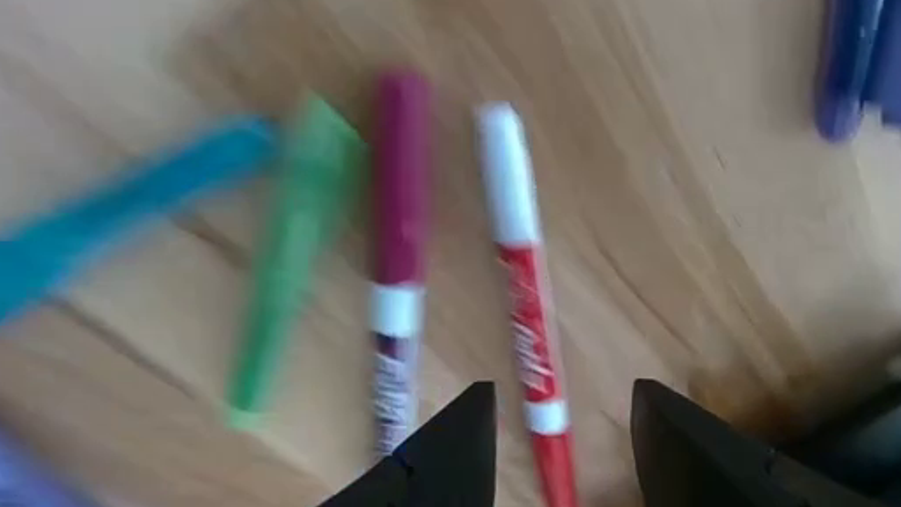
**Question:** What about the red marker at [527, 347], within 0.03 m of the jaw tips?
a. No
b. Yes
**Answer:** a

